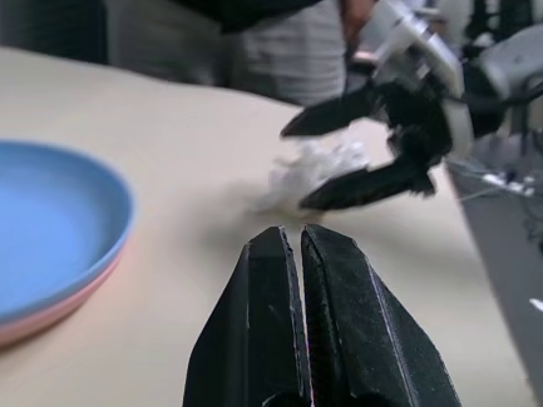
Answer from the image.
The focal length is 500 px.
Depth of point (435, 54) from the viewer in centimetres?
30.4 cm
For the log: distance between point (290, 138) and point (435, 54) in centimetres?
10.6 cm
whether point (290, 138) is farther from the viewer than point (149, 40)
no
